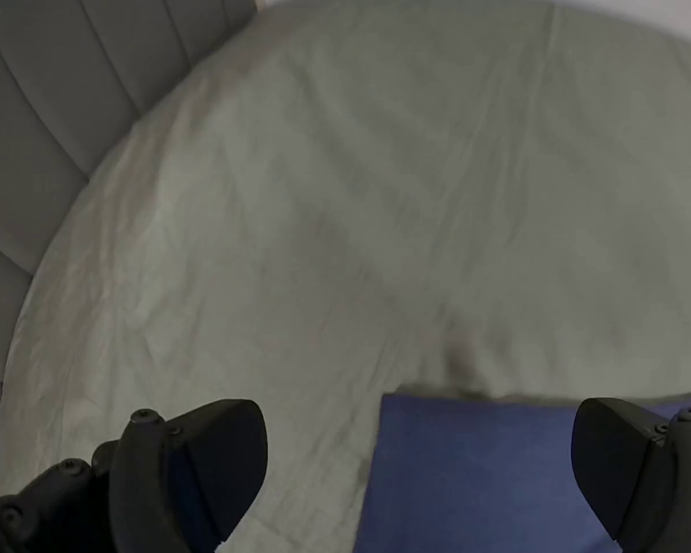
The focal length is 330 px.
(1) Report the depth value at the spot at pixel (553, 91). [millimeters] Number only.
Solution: 267
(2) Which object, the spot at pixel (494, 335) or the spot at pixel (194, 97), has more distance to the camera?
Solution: spot at pixel (194, 97)
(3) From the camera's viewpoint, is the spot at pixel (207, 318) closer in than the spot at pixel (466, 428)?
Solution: No
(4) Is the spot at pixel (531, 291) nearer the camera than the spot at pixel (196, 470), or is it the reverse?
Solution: spot at pixel (196, 470)
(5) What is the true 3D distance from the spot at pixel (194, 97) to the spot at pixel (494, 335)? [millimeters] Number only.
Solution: 505
